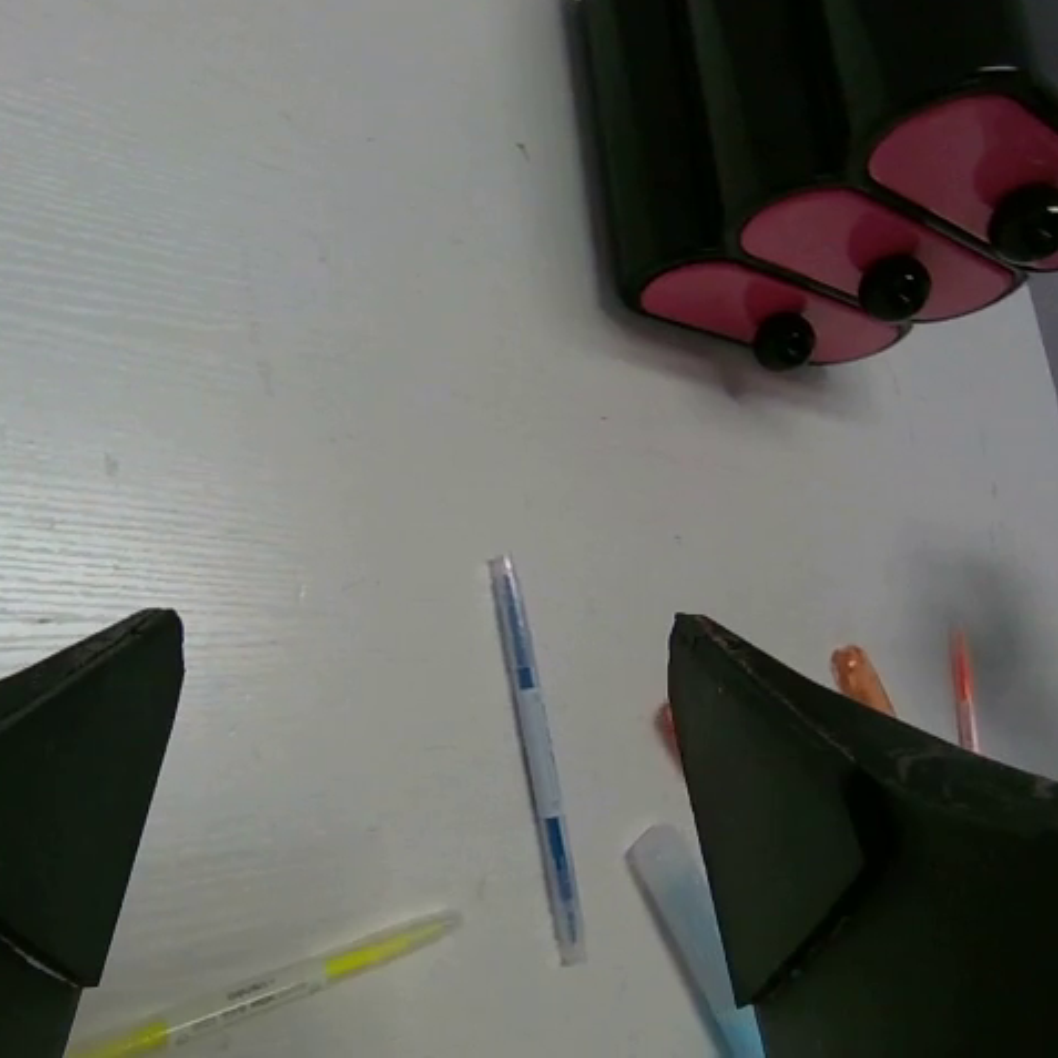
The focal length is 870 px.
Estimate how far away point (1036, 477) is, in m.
0.67
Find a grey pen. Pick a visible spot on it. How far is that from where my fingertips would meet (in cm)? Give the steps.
Where the fingertips would meet: pixel (419, 632), depth: about 14.9 cm
Grey pen: pixel (535, 750), depth: about 32.9 cm
Ahead = object depth - fingertip depth = 32.9 - 14.9 = 18.0 cm
Right of the fingertips: about 3.7 cm
Down from the fingertips: about 6.5 cm
Distance = sqrt(ahead^2 + right^2 + down^2) = sqrt(18.0^2 + 3.7^2 + 6.5^2) = 19.5 cm
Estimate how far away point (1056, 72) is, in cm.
30.5
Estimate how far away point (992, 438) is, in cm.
64.3
